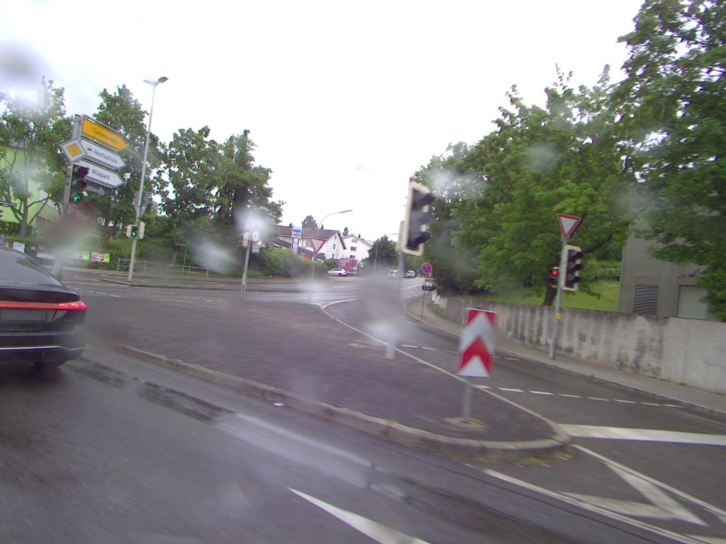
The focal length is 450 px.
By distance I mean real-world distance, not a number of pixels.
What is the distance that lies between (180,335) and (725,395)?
43.0 feet

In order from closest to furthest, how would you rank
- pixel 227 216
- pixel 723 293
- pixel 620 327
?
pixel 723 293, pixel 620 327, pixel 227 216

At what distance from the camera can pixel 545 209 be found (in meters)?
17.8

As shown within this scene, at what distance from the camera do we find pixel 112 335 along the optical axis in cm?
769

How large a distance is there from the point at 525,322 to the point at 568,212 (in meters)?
4.94

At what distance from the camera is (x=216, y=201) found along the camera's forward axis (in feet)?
135

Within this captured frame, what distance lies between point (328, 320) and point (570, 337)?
8533 mm

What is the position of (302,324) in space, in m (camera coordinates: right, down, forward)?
(-1.88, 1.54, 13.57)

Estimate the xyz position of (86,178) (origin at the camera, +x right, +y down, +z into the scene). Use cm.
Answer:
(-624, -203, 980)

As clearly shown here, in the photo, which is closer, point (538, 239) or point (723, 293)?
point (723, 293)

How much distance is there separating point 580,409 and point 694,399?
4915 mm

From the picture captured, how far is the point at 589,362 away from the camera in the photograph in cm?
1522

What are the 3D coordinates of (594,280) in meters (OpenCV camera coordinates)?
(23.49, 0.85, 47.25)

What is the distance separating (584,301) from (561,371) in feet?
97.4

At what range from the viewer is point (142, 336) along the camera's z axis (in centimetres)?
797

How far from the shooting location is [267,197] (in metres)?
46.6

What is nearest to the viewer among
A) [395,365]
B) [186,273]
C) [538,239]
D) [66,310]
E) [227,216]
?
[66,310]

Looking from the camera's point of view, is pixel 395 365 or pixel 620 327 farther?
pixel 620 327

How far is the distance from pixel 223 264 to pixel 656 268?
38.5 metres

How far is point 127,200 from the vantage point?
36.0 m

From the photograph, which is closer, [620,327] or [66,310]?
[66,310]

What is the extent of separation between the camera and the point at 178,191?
4407 cm

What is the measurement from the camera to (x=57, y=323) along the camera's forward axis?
14.5ft
